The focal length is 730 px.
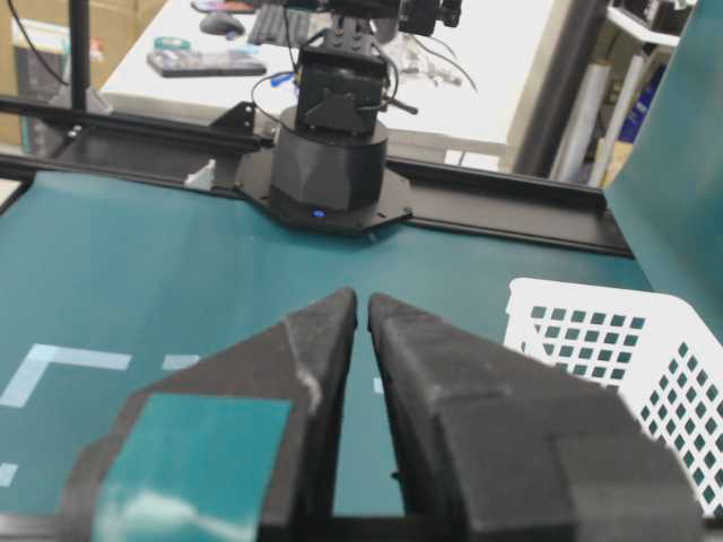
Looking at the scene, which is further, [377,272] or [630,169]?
[630,169]

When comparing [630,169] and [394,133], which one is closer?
[630,169]

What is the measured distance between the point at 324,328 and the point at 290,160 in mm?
670

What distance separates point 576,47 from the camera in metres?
2.530

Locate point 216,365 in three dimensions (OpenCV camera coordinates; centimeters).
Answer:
(-2.0, 1.2, 10.3)

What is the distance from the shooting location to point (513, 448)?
7.9 cm

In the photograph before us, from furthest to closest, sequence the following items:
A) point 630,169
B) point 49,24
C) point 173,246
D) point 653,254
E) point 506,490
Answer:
1. point 49,24
2. point 630,169
3. point 653,254
4. point 173,246
5. point 506,490

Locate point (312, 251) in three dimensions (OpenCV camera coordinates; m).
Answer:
(-0.046, -0.031, 0.748)

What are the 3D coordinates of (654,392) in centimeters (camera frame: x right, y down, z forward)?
(23.8, 8.9, 58.9)

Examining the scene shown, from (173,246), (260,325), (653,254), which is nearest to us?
(260,325)

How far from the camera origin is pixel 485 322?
691 mm

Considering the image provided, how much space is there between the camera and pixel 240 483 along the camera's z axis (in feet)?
0.256

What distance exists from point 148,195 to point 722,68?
0.605 metres

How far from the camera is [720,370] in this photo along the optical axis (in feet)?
1.575

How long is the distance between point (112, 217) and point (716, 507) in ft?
1.920

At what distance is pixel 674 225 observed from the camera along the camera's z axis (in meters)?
0.781

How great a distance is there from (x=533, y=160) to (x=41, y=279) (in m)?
2.380

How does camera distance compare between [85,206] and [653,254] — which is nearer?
[85,206]

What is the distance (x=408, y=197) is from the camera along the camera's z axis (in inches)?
33.43

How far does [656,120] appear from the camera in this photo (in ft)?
2.845

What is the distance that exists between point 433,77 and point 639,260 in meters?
0.794

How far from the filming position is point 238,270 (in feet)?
2.276
